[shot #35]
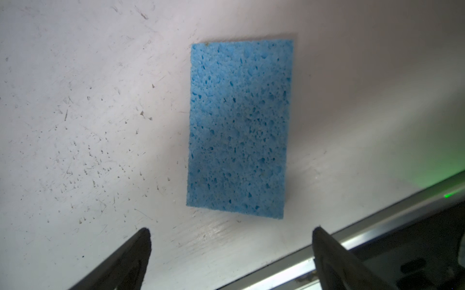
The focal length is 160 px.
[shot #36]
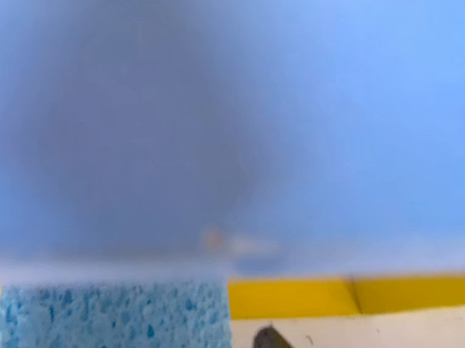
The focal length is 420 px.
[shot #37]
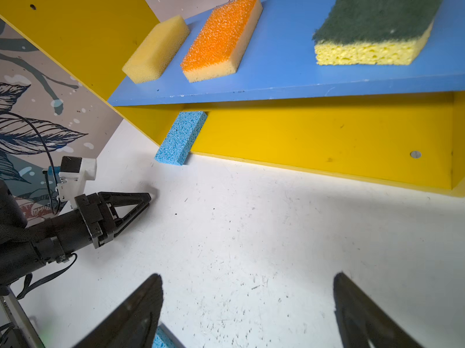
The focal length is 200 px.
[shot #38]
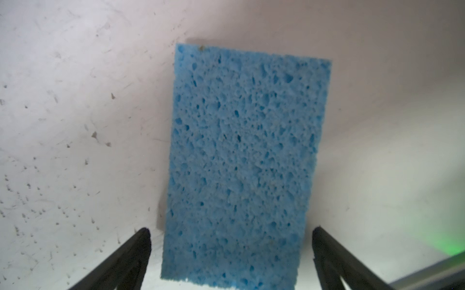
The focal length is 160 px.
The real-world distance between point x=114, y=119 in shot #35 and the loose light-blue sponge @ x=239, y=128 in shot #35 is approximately 123 mm.
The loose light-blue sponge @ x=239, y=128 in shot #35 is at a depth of 119 mm.
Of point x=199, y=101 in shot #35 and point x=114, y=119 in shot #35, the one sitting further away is point x=114, y=119 in shot #35.
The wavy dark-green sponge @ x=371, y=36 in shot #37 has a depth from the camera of 117 mm.
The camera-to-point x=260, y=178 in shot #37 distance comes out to 309 mm.
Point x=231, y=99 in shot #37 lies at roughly 208 mm from the camera.
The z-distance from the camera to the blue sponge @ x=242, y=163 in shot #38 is 83 mm.
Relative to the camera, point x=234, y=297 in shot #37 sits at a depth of 247 mm.
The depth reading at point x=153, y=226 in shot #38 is 104 mm.
